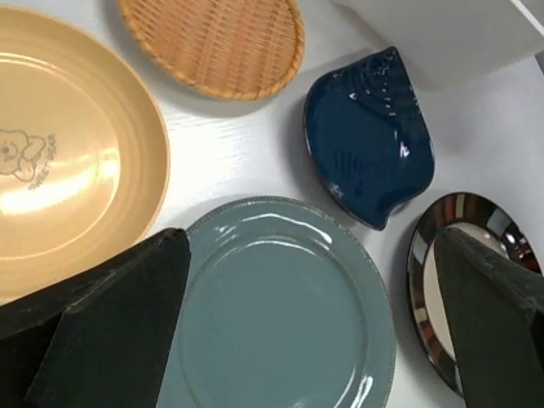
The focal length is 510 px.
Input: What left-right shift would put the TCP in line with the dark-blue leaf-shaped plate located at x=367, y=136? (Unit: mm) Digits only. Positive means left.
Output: -46
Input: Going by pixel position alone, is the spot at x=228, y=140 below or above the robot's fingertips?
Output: above
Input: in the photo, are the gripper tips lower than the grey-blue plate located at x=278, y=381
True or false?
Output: false
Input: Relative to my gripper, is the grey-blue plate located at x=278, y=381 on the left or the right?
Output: left
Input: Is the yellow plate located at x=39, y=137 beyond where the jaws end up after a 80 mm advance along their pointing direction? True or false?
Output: true
